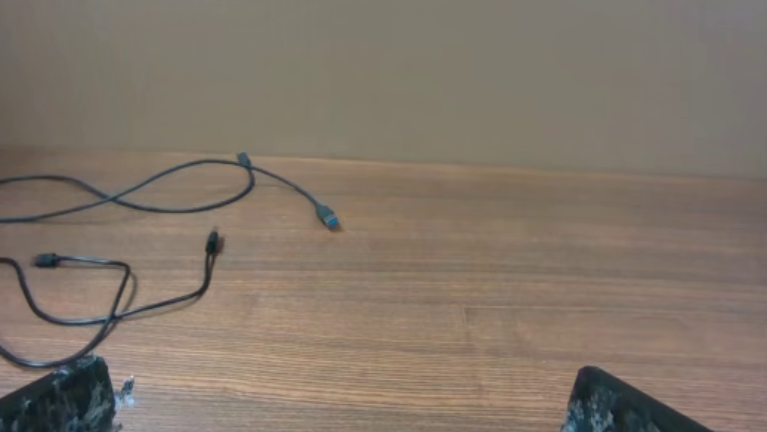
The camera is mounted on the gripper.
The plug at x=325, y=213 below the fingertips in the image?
no
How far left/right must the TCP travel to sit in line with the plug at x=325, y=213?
left 0.9 inches
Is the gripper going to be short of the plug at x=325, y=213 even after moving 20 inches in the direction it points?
no
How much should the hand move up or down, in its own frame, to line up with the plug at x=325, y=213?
down 5.6 inches
